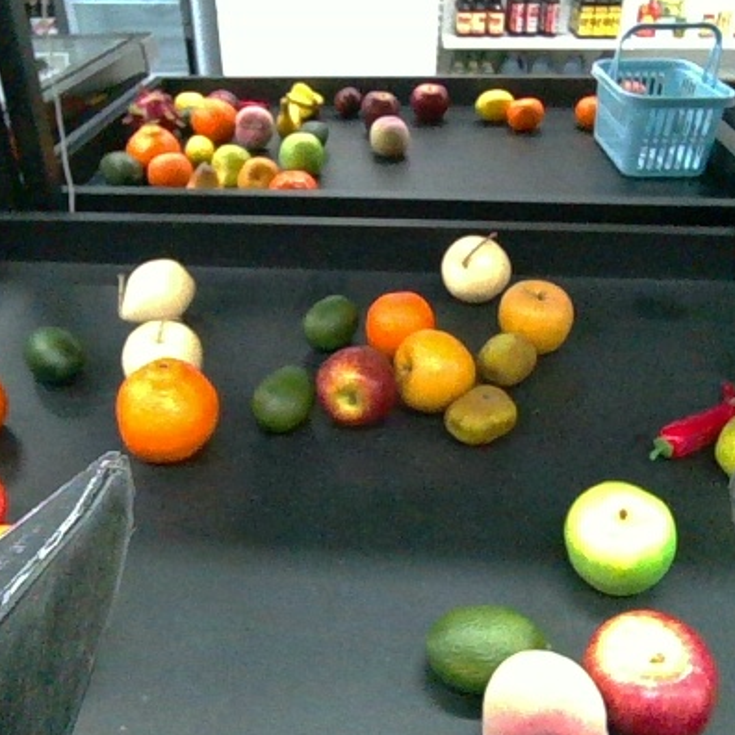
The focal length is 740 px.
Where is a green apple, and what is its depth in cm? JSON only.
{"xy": [618, 537], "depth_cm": 56.1}
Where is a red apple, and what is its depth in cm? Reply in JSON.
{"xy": [357, 386], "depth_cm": 72.9}
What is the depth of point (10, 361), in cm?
86.4
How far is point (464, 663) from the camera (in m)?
0.497
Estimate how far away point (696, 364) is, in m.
0.853
